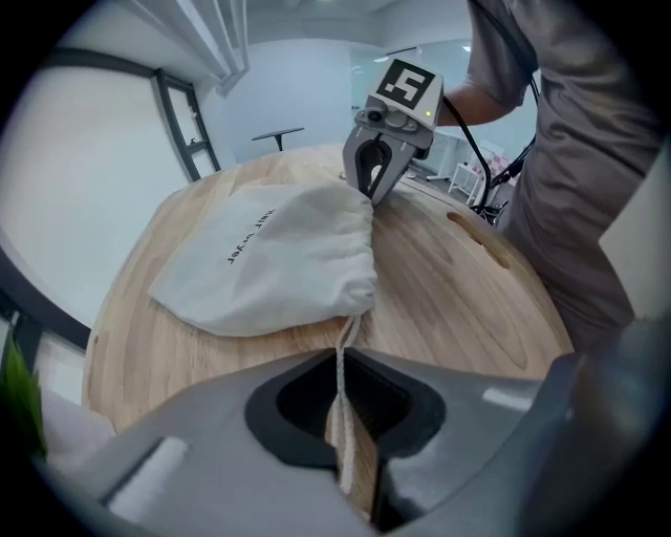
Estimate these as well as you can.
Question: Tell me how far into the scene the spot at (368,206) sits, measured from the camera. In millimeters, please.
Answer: around 183 millimeters

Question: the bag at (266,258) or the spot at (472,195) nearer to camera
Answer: the bag at (266,258)

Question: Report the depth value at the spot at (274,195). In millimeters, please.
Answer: around 252 millimeters

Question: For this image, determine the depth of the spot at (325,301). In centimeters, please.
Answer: around 12.1 centimeters

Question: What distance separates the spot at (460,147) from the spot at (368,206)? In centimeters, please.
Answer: around 296.4 centimeters

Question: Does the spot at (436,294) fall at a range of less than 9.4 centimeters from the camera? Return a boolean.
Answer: false

